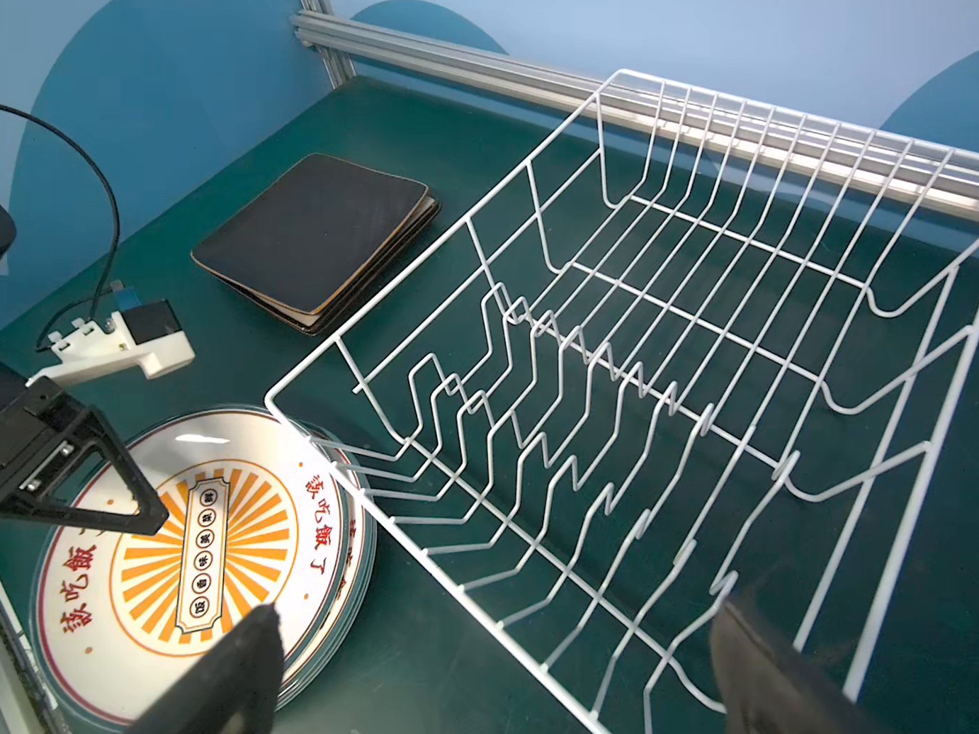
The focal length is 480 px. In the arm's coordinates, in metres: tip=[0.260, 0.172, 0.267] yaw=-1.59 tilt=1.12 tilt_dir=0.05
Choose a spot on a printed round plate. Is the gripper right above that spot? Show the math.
Printed round plate: at (263, 537)
Where the gripper would land: (534, 701)
Gap right in the image ≈ -0.199 m
Gap up in the image ≈ 0.098 m
Image right, in the arm's axes = (cos(yaw), sin(yaw)) = (cos(-1.59), sin(-1.59)) = (-0.019, -1.000)
Image up, in the arm's axes = (-sin(yaw), cos(yaw)) = (1.000, -0.019)
Move = gap right × image right + gap up × image up = -0.199 × (-0.019, -1.000) + 0.098 × (1.000, -0.019) = (0.102, 0.197) m
New position = tip + move = (0.260, 0.172) + (0.102, 0.197) = (0.362, 0.369) m
Length of the move = √(0.102² + 0.197²) = 0.222 m
Lined up (within 0.02 m)? 0.222 ≥ 0.02, so no
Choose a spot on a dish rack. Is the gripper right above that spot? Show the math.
Dish rack: at (636, 277)
Where the gripper would land: (534, 701)
Gap right in the image ≈ 0.120 m
Gap up in the image ≈ 0.317 m
Image right, in the arm's axes = (cos(yaw), sin(yaw)) = (cos(-1.59), sin(-1.59)) = (-0.019, -1.000)
Image up, in the arm's axes = (-sin(yaw), cos(yaw)) = (1.000, -0.019)
Move = gap right × image right + gap up × image up = 0.120 × (-0.019, -1.000) + 0.317 × (1.000, -0.019) = (0.315, -0.126) m
New position = tip + move = (0.260, 0.172) + (0.315, -0.126) = (0.575, 0.046) m
Length of the move = √(0.315² + (-0.126)²) = 0.339 m
Lined up (within 0.02 m)? 0.339 ≥ 0.02, so no
